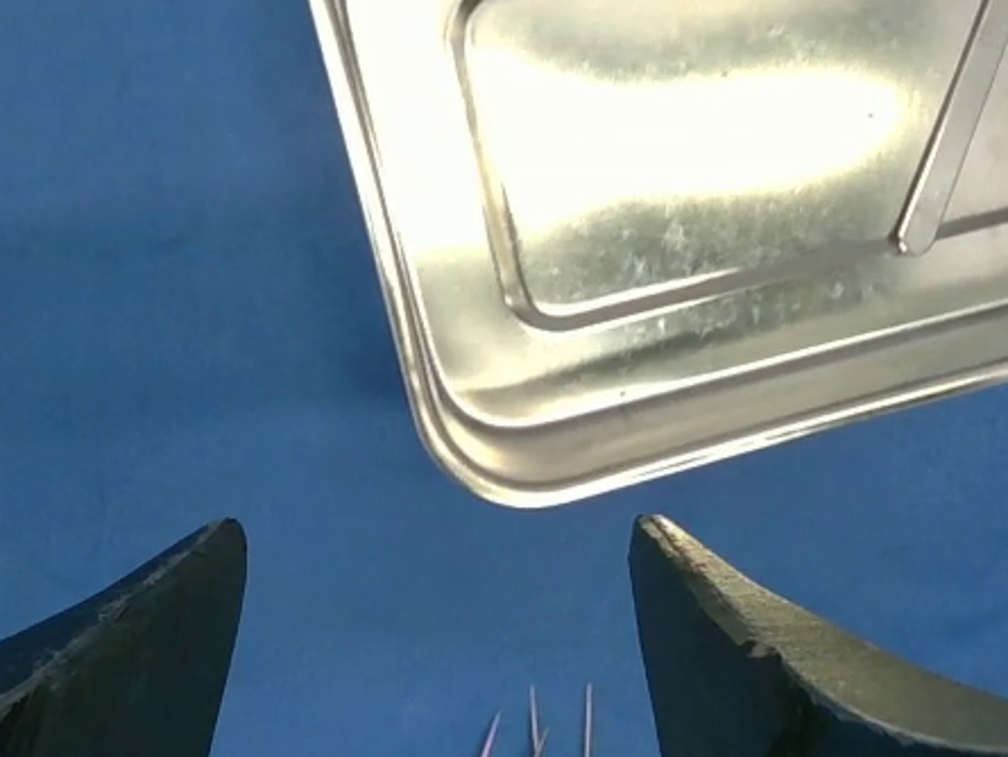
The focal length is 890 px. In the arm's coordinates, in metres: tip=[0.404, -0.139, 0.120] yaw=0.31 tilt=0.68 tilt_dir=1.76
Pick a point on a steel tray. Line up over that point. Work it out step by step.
Steel tray: pixel (757, 139)
Spot straight below the gripper: (425, 452)
Error right in the image ≈ 0.094 m
Error up in the image ≈ 0.075 m
Image right, in the arm's axes = (cos(yaw), sin(yaw)) = (cos(0.31), sin(0.31)) = (0.952, 0.305)
Image up, in the arm's axes = (-sin(yaw), cos(yaw)) = (-0.305, 0.952)
Move = error right · image right + error up · image up = 0.094 · (0.952, 0.305) + 0.075 · (-0.305, 0.952) = (0.067, 0.100) m
New position = tip + move = (0.404, -0.139) + (0.067, 0.100) = (0.471, -0.039) m
Length of the move = √(0.067² + 0.100²) = 0.120 m
Already lined up (within 0.02 m)? 0.120 ≥ 0.02, so no
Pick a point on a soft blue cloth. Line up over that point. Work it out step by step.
Soft blue cloth: pixel (69, 325)
Spot straight below the gripper: (425, 452)
Error right in the image ≈ -0.092 m
Error up in the image ≈ 0.024 m
Image right, in the arm's axes = (cos(yaw), sin(yaw)) = (cos(0.31), sin(0.31)) = (0.952, 0.305)
Image up, in the arm's axes = (-sin(yaw), cos(yaw)) = (-0.305, 0.952)
Move = error right · image right + error up · image up = -0.092 · (0.952, 0.305) + 0.024 · (-0.305, 0.952) = (-0.095, -0.005) m
New position = tip + move = (0.404, -0.139) + (-0.095, -0.005) = (0.309, -0.144) m
Length of the move = √((-0.095)² + (-0.005)²) = 0.095 m
Already lined up (within 0.02 m)? 0.095 ≥ 0.02, so no
